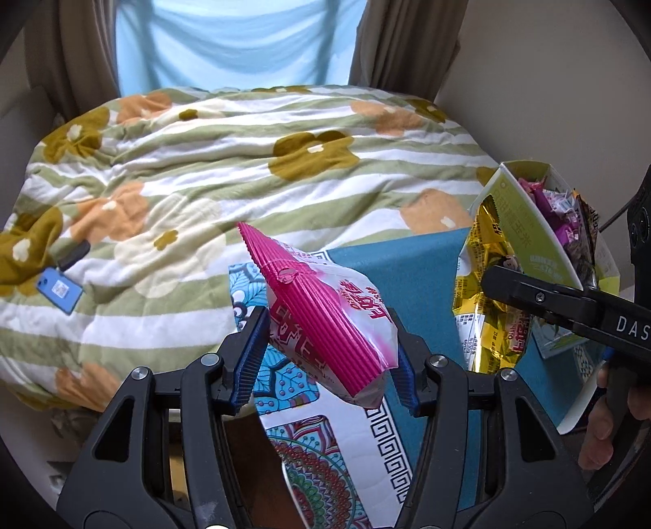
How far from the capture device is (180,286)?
432 millimetres

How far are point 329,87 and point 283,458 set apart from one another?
1.221m

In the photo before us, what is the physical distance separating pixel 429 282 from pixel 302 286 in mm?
248

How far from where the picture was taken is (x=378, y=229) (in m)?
0.537

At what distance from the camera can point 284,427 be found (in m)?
0.190

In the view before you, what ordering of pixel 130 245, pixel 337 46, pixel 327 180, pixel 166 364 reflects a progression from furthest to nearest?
pixel 337 46 > pixel 327 180 > pixel 130 245 > pixel 166 364

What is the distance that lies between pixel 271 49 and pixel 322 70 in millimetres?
311

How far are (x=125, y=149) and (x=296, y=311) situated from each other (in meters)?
0.852

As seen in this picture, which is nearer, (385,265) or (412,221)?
(385,265)

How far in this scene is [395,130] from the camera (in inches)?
31.88

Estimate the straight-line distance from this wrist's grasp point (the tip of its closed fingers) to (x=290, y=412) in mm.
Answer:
141

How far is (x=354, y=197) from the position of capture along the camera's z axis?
1.884ft

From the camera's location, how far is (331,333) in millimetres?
86

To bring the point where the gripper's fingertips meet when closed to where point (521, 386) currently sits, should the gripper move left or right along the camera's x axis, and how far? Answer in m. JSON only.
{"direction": "right", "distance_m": 0.067}

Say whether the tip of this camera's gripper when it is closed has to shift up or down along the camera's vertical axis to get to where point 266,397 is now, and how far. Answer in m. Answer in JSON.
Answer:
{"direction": "down", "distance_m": 0.105}

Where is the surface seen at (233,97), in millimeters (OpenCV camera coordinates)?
(-342, -559, 751)

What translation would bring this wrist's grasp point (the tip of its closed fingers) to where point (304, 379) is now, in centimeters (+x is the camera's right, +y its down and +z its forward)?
(-2.1, 8.9, 8.8)

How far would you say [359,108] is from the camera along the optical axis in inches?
31.33

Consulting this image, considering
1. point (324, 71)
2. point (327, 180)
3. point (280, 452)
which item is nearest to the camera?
point (280, 452)

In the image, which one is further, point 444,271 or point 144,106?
point 144,106

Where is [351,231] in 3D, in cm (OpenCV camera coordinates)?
(5.3, -4.0, 53.8)

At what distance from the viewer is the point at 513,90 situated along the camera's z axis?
28.19 inches

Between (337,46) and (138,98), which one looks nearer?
(138,98)

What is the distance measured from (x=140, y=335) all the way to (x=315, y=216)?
0.445 meters

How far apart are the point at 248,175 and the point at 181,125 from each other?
0.322m

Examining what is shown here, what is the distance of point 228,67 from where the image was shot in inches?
35.61

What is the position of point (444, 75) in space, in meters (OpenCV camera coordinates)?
(0.675, -0.994, 1.058)
